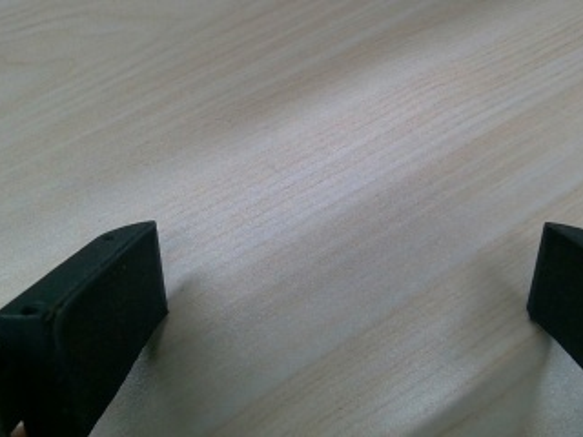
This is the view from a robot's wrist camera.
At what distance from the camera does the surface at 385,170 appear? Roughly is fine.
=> 12 cm
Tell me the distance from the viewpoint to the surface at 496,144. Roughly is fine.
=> 12 cm
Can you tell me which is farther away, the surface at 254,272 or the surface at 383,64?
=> The surface at 383,64
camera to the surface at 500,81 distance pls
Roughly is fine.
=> 13 cm
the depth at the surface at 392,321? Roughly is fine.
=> 10 cm
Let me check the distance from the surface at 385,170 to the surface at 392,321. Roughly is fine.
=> 4 cm
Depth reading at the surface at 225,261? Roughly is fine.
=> 11 cm
